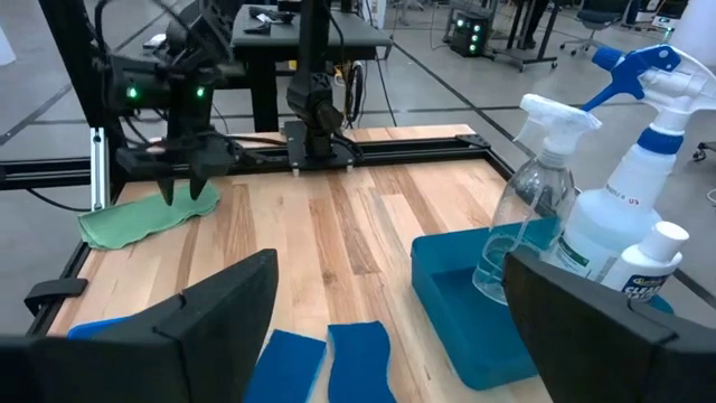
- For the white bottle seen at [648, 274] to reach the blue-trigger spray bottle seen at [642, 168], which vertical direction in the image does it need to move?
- up
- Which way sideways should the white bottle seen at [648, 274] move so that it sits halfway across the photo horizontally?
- left
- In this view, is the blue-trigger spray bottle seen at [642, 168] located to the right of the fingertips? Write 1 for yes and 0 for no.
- 1
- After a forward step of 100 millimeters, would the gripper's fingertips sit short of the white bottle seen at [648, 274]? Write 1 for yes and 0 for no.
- 1
